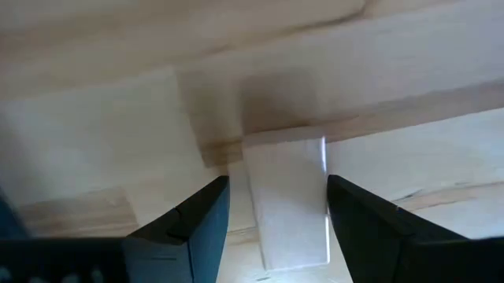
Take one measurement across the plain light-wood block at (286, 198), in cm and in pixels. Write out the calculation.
Real size ~ 2.8 cm
Opposite edges: (253, 203), (325, 194)
Size in the image = sqrt((325 - 253)**2 + (203 - 194)**2) = 73 px
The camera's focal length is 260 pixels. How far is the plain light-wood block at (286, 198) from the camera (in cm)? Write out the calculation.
Depth = focal length * real size / size in the image = 260 * 2.8 / 73 = 10.0 cm
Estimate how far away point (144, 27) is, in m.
0.09
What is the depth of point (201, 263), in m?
0.07
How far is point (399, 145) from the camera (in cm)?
10.9
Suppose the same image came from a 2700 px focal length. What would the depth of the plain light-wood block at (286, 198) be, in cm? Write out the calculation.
Depth = focal length * real size / size in the image = 2700 * 2.8 / 73 = 103.6 cm
